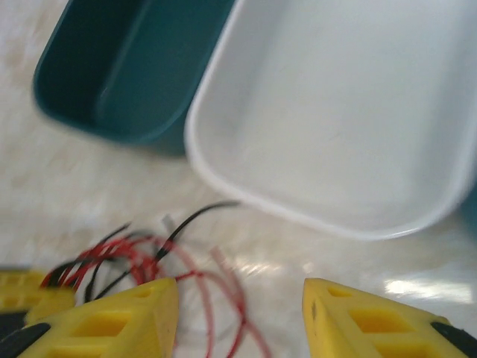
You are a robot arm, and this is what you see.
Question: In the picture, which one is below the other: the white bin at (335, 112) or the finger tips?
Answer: the finger tips

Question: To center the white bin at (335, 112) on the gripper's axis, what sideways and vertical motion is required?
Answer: 7.7cm to the right, 2.1cm up

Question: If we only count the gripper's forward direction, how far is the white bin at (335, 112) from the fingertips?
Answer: 16.5cm

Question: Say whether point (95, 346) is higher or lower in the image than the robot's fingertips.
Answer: lower

